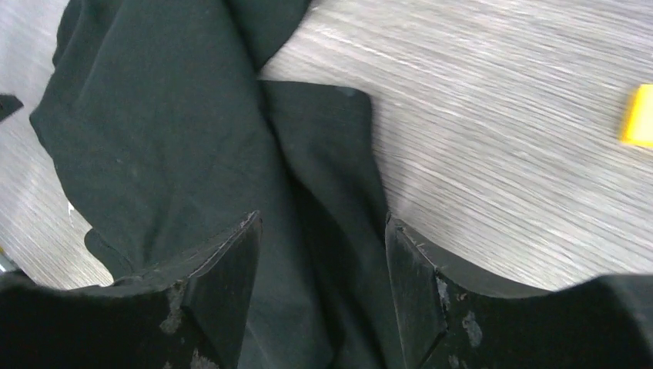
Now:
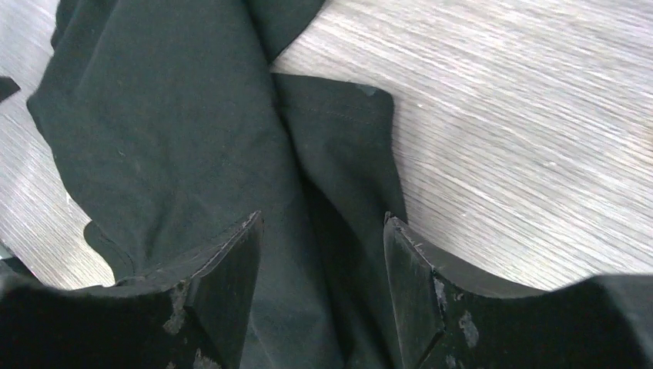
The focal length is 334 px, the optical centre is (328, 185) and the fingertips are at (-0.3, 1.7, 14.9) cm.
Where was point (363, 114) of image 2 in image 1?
[344, 115]
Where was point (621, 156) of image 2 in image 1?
[585, 143]
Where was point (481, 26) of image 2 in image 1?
[451, 28]
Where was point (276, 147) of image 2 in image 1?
[263, 148]
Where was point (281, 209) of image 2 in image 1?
[270, 206]
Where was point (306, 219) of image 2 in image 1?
[295, 216]
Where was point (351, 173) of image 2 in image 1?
[335, 170]
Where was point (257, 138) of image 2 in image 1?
[245, 141]
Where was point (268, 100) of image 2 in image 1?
[255, 104]
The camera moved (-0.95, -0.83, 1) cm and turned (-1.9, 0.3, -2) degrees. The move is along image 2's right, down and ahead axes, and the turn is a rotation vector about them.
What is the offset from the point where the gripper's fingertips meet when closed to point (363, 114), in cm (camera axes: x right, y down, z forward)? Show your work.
In image 1: (344, 115)
Lens distortion: small
Without the rotation = (344, 115) rotated by (1.9, -0.3, 2) degrees = (345, 104)
Disparity in x = 345 − 363 = -18 px
Pixels from centre = 345 − 328 = 17 px
Depth = (focal length × move right − pixels from centre × move ahead) ÷ disparity = (334 × (-0.95) − 17 × 1) ÷ (-18) = (-317.3 − 17) ÷ (-18) = -334.3 ÷ (-18) = 18.6 cm
Right of the camera = (x − centre x) × depth ÷ focal length = (363 − 328) × 18.6 ÷ 334 = 1.9 cm
Down from the camera = (y − centre y) × depth ÷ focal length = (114 − 185) × 18.6 ÷ 334 = -4.0 cm
From the fingertips = (right, down, depth) − fingertips = (1.9, -4.0, 18.6) − (-0.3, 1.7, 14.9) = (2.2, -5.7, 3.7) cm
Would the fingertips close on that exact spot? no
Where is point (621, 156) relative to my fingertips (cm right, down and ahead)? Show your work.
In image 1: (585, 143)
Lens distortion: small
Without the rotation = (585, 143) rotated by (1.9, -0.3, 2) degrees = (585, 141)
Disparity in x = 585 − 621 = -36 px
Pixels from centre = 585 − 328 = 257 px
Depth = (focal length × move right − pixels from centre × move ahead) ÷ disparity = (334 × (-0.95) − 257 × 1) ÷ (-36) = (-317.3 − 257) ÷ (-36) = -574.3 ÷ (-36) = 16.0 cm
Right of the camera ≈ 14.2 cm
Down from the camera ≈ -1.4 cm
From the fingertips = (right, down, depth) − fingertips = (14.2, -1.4, 16.0) − (-0.3, 1.7, 14.9) = (14.5, -3.1, 1.1) cm
Would the fingertips close on that exact spot? no
